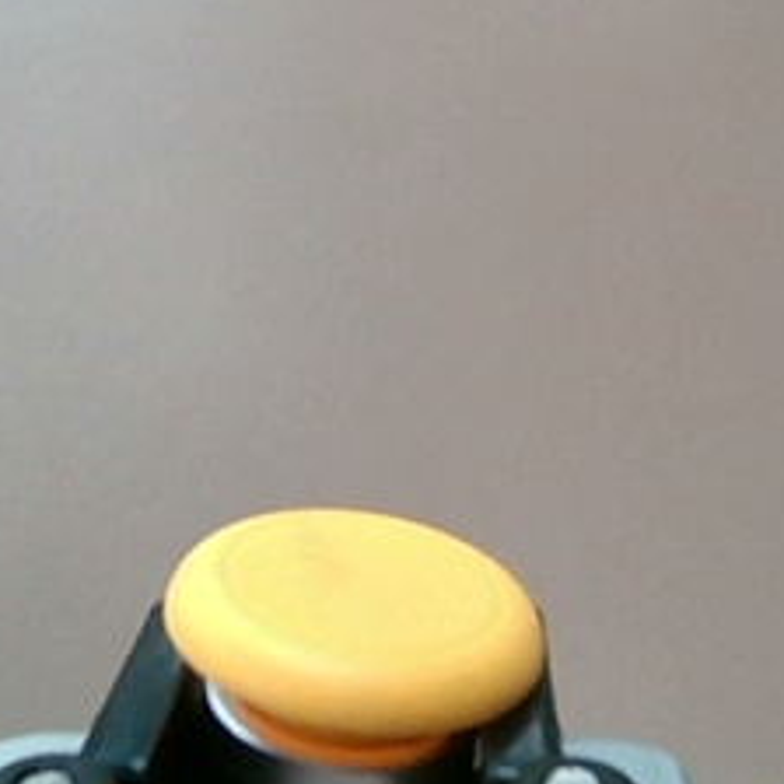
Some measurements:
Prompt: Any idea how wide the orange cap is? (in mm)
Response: 35 millimetres.

